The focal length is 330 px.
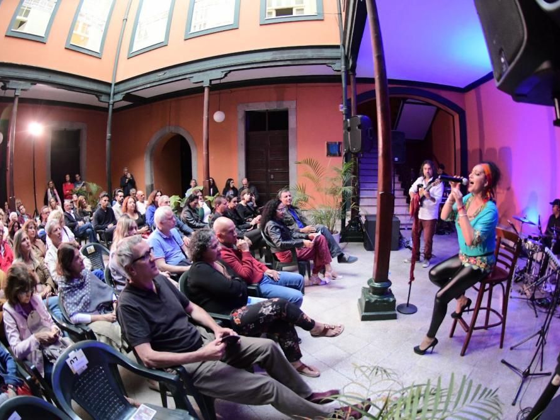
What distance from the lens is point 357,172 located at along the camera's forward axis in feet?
22.0

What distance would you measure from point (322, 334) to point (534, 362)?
5.30 feet

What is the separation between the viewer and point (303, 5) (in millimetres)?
8437

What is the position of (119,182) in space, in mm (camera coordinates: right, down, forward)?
(-6024, -1039, 12696)

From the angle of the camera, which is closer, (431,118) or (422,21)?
(422,21)

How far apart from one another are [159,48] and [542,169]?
32.7ft

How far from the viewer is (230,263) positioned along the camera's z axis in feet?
9.46

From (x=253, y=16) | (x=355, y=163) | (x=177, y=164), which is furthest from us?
(x=177, y=164)

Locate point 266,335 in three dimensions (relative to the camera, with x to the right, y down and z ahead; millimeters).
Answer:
(-105, 1021, 2686)

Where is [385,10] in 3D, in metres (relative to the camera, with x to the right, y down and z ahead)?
(1.62, -3.06, 5.02)

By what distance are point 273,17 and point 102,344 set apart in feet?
28.7

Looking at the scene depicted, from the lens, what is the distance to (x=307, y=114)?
9297mm

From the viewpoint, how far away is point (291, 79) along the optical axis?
30.6 feet

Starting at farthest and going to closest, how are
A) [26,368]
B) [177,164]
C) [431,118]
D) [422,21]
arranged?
1. [177,164]
2. [431,118]
3. [422,21]
4. [26,368]

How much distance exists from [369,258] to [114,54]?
10355 mm

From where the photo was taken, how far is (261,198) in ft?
33.5

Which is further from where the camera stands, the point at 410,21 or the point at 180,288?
the point at 410,21

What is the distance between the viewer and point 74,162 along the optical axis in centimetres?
1260

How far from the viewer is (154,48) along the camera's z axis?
9.92 m

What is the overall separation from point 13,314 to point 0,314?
0.52 metres

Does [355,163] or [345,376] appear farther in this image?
[355,163]

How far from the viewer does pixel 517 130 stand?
6.04 metres

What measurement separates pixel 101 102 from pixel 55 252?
998 centimetres
